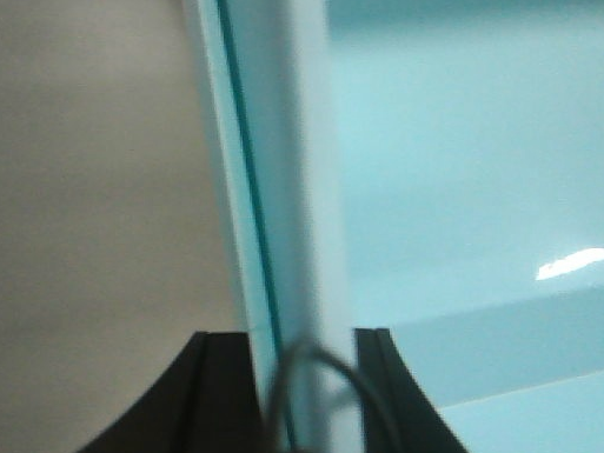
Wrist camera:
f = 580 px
Query: Which one is less deep in the scene, the spot at (331, 297) or the blue bins @ (483, 178)?
Result: The spot at (331, 297).
Query: 0.15 meters: is the spot at (532, 148) farther than that from the camera? Write 1 for yes and 0 for no.
Result: 1
Query: Which is the more distant of the spot at (338, 442) and the spot at (475, 168)?
Result: The spot at (475, 168).
Query: How much distance separates the camera from the spot at (264, 62), in m?
Result: 0.083 meters.
Query: What's the camera's distance to the spot at (314, 380), in m?
Result: 0.085 meters.
Query: Is the spot at (289, 72) at less than 0.12 meters from the camera? Write 1 for yes and 0 for no.
Result: 1
Query: Could you work out the distance between the spot at (264, 62) and the blue bins @ (483, 178), in m?
Result: 0.139 meters.
